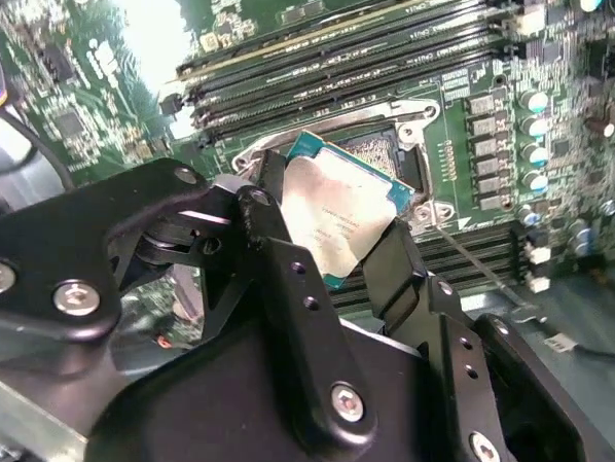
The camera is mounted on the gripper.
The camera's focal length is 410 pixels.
(1) How far is the socket @ x=388, y=152 from me, looking through this camera? A rough figure will do.
Solution: 8 in
(2) Which is closer to where the photo was taken from, the cpu @ x=336, y=214 or point x=608, y=60?
Solution: the cpu @ x=336, y=214
(3) Which is closest to the camera between point x=15, y=236 and point x=288, y=24?
Solution: point x=15, y=236
(4) what depth is point x=567, y=193 at
A rough figure will do.
Solution: 8 in
(5) Which of point x=592, y=375 or point x=572, y=245 is the shorter distance from the camera?
Solution: point x=592, y=375
(6) distance from camera to point x=477, y=234? A rough figure will do.
Solution: 9 in
(7) what's the real distance point x=567, y=193 to the cpu @ x=336, y=214
A rough figure will do.
Solution: 6 in
